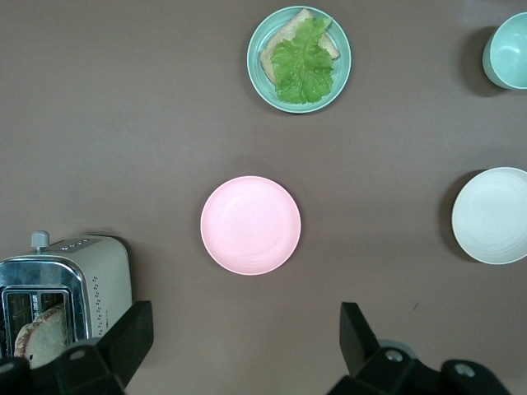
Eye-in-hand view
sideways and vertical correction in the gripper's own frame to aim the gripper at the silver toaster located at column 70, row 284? Left: 29.2 cm and down: 9.4 cm.
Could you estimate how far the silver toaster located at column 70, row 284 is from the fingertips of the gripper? 44.0 cm.
